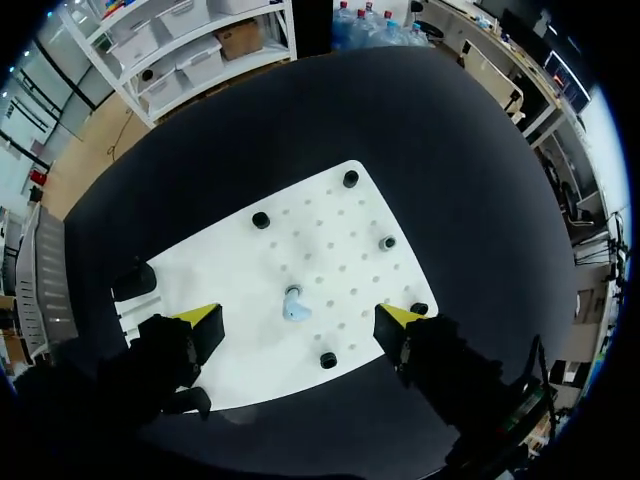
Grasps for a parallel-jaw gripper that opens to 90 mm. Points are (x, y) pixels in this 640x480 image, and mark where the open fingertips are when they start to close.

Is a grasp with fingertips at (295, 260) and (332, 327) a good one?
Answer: No

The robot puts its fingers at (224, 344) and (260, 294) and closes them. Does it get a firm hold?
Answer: No

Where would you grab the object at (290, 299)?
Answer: [[271, 309], [320, 290]]

